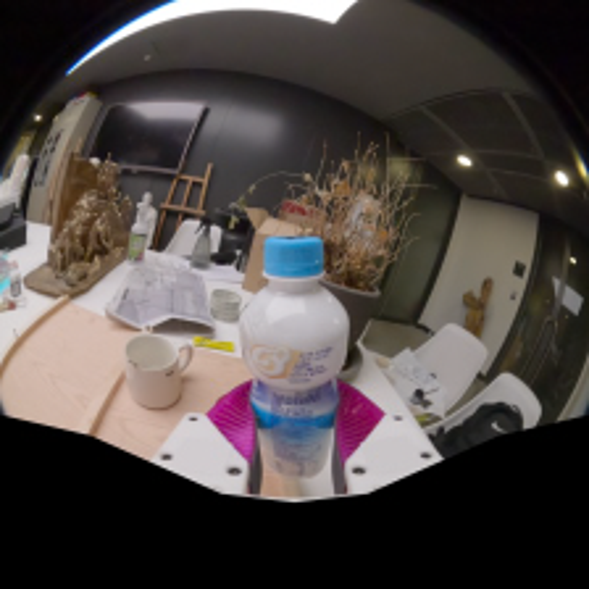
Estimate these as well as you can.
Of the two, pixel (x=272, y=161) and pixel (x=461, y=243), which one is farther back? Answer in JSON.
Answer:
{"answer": "pixel (x=461, y=243)"}
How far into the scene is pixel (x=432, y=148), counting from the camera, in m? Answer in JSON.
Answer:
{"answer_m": 2.26}
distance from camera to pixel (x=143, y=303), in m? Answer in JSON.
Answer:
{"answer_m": 0.48}
